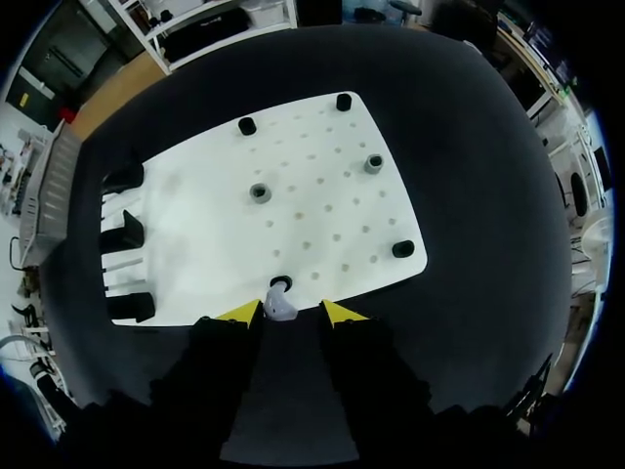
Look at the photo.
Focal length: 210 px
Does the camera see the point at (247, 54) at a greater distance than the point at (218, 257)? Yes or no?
yes
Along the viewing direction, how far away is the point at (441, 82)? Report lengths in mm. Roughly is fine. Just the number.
153
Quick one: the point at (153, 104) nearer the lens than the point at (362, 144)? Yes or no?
no
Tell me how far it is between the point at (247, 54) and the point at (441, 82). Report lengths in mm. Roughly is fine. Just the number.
238
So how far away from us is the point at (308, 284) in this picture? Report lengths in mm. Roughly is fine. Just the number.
127
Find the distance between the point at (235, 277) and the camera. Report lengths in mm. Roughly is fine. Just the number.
132
